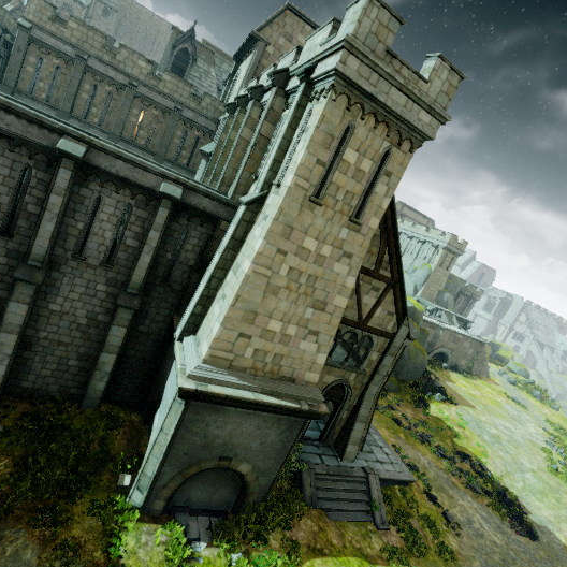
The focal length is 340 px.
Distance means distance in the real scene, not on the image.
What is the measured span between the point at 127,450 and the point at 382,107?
14341mm

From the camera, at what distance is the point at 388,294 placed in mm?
15514

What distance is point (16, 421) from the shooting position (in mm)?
12387

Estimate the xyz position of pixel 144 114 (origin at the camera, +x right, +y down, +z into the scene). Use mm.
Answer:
(-10130, -12424, 25157)

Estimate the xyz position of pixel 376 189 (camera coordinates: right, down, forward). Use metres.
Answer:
(3.06, -3.08, 11.04)

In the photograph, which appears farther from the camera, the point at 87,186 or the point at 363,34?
the point at 87,186

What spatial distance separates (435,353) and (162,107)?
4343cm

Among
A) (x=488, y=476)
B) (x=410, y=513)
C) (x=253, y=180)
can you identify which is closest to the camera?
(x=253, y=180)

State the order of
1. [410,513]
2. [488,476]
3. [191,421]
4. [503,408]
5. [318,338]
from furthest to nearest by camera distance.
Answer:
[503,408], [488,476], [410,513], [318,338], [191,421]

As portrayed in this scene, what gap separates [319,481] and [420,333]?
25.9 metres

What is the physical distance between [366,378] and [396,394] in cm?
1666

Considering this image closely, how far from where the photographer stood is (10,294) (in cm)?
1194

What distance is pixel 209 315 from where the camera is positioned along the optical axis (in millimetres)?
11813

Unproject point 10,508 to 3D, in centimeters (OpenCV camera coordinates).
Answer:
(-754, 622, 995)

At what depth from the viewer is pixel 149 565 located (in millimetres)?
10108

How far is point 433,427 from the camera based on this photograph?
1097 inches

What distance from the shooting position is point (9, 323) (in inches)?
479

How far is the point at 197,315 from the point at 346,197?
649 centimetres

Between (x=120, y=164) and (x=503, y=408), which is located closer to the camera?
(x=120, y=164)

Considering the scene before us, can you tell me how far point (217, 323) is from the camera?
10.8 metres

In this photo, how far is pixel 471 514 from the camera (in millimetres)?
19336

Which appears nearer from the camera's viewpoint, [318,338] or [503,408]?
[318,338]

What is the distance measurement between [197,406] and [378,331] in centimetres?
893
